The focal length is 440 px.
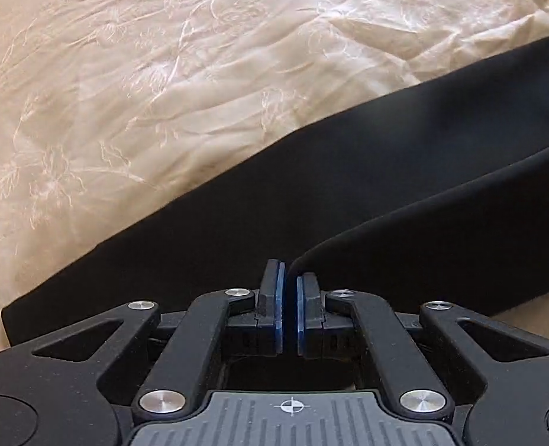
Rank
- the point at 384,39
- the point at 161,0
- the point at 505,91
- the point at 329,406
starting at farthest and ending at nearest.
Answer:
the point at 161,0 → the point at 384,39 → the point at 505,91 → the point at 329,406

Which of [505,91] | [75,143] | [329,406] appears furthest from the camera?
[75,143]

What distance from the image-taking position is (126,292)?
33.6cm

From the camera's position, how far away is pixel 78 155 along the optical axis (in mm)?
424

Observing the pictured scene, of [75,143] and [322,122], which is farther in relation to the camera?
[75,143]

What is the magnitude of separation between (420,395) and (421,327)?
31 mm

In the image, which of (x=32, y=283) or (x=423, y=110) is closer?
(x=423, y=110)

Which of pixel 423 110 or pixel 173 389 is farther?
pixel 423 110

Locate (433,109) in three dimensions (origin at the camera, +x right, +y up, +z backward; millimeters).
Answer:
(117, 82, -303)

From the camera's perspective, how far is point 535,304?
0.891 ft

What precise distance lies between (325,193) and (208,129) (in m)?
0.155

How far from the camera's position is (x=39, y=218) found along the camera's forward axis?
40.8 centimetres

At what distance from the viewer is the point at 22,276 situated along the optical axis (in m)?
0.390

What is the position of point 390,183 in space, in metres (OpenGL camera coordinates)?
(0.078, 0.026, -0.287)

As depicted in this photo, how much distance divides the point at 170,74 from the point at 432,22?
27.2cm

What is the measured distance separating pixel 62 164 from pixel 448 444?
1.494 feet

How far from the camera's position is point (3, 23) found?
0.589m

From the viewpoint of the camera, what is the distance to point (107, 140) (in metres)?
0.422

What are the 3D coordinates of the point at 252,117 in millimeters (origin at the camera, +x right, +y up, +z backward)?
(-20, 95, -392)

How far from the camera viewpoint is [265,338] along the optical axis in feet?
0.343

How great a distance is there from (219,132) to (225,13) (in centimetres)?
16.4

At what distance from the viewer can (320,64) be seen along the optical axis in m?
0.396

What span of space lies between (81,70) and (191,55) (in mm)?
152
